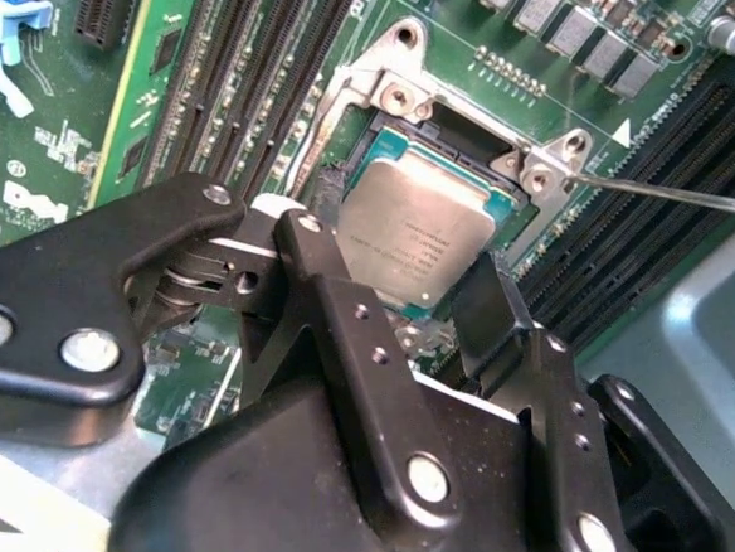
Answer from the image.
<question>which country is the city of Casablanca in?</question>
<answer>Casablanca is in Morocco.</answer>
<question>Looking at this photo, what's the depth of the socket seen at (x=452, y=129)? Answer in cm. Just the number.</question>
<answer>13.4</answer>
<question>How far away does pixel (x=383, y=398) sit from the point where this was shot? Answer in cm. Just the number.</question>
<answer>6.8</answer>
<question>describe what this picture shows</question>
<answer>A black robotic gripper is reaching over a green motherboard around a CPU seated in its socket, with rows of long slots on both sides.</answer>
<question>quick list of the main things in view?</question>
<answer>Black gripper, green circuit board, CPU, metal bracket, memory slots, thin metal rod</answer>
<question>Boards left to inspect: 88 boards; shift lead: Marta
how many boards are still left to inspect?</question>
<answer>There are 88 boards left to inspect.</answer>
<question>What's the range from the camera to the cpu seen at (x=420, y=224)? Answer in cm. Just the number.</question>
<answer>14.5</answer>
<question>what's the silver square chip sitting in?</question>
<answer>A socket on the green board</answer>
